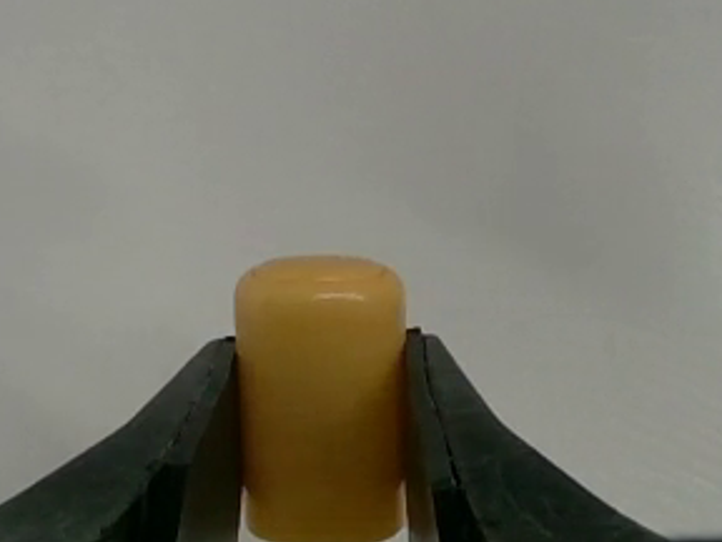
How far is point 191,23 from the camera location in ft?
1.167

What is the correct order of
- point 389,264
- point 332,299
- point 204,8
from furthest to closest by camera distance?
1. point 204,8
2. point 389,264
3. point 332,299

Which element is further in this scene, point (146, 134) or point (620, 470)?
point (146, 134)

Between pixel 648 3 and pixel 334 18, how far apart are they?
0.343 ft

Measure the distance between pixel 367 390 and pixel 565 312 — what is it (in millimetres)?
179

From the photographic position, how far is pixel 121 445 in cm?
10.3

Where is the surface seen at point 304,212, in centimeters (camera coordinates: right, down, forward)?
(-1.9, -2.0, 33.6)

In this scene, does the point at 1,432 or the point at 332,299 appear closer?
the point at 332,299

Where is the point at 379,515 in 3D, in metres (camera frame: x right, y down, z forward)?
(0.003, 0.036, 0.147)

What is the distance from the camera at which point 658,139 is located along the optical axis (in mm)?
307

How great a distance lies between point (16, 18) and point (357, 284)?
29.0 cm

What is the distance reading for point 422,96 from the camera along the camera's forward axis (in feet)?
1.079

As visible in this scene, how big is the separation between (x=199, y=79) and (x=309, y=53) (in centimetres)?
4.2

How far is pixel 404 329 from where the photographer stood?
14.4 cm

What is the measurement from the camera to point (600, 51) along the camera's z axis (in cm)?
31.5

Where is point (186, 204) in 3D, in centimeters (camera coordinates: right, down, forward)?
(-6.1, -2.4, 34.7)

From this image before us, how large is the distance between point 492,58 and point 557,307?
8.4 centimetres

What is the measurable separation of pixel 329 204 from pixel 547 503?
252mm

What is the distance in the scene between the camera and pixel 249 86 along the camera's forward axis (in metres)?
0.347

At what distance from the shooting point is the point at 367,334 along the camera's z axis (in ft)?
0.455

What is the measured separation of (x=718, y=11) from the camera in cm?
30.6

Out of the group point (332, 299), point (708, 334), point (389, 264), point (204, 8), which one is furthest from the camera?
point (204, 8)
